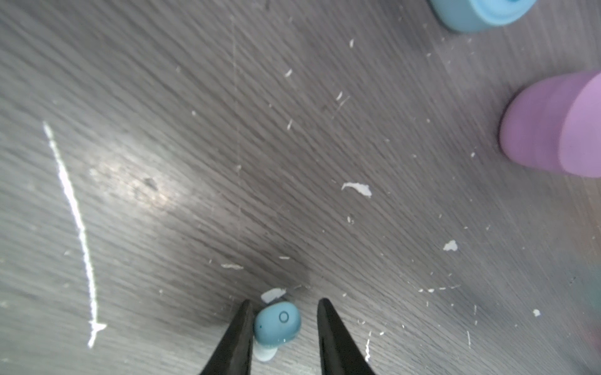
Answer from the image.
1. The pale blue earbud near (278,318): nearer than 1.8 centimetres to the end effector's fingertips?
yes
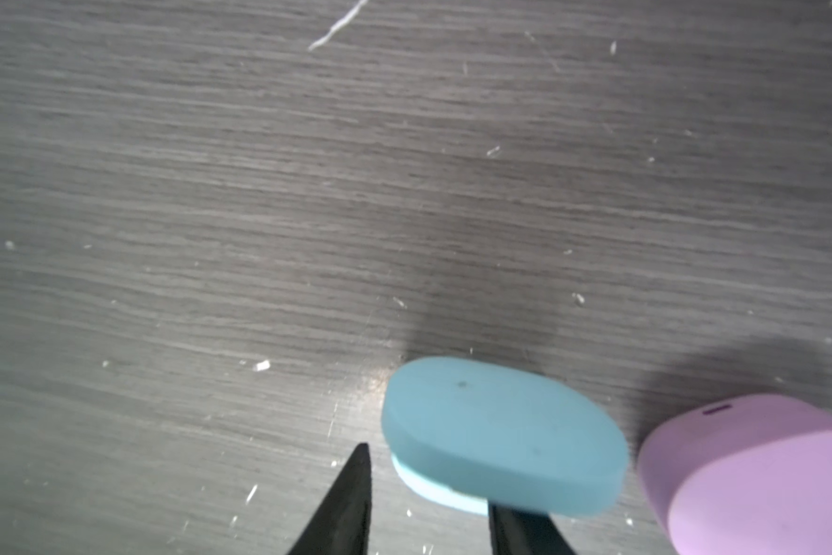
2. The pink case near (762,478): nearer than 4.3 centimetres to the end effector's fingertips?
no
